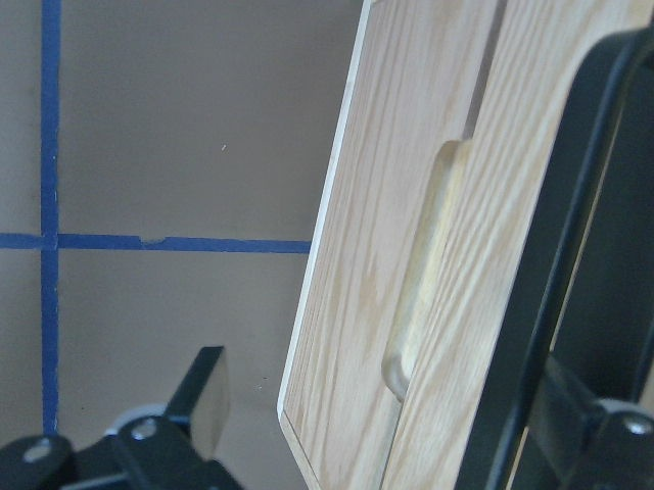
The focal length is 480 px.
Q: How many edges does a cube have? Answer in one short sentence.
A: A cube has twelve edges.
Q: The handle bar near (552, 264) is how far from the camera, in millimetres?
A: 120 mm
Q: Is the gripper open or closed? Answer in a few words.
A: It is open.
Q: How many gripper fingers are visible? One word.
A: Two
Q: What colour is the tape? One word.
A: Blue
